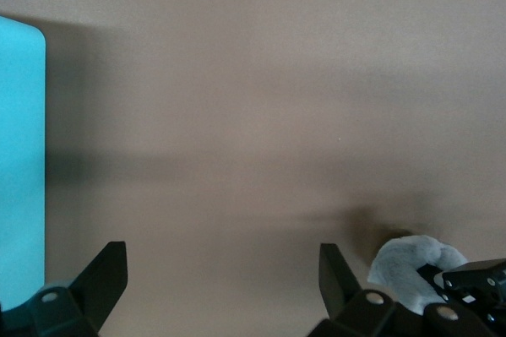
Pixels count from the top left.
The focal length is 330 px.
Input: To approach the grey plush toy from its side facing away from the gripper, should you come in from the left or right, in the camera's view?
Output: Right.
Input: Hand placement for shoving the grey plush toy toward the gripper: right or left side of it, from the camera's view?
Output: Right.
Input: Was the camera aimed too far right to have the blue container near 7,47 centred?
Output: Yes.
